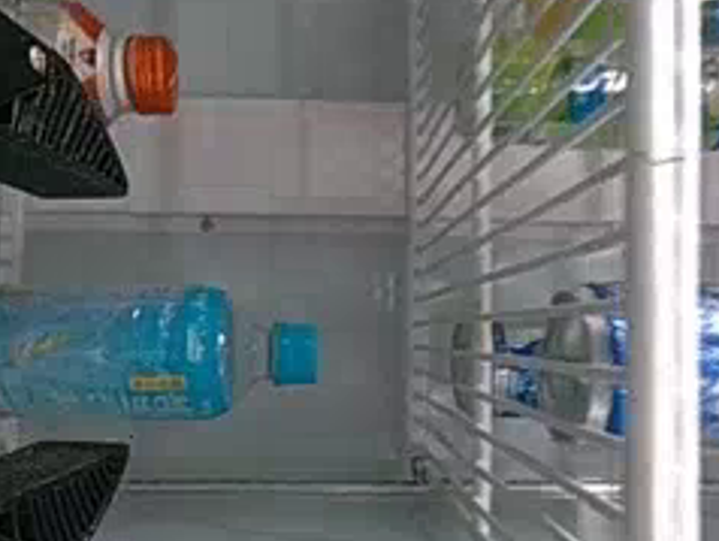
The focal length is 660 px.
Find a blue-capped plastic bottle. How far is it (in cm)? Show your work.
Position in the image: (146, 355)
Endpoints: (87, 415), (88, 294)
Size in pixels = √((88 − 87)² + (415 − 294)²) = 121 px
Physical size ≈ 5.6 cm
Distance = focal length × physical size / size in pixels = 660 × 5.6 / 121 = 30.5 cm
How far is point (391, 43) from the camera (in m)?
0.49
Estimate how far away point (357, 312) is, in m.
0.48
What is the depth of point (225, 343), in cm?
29.8
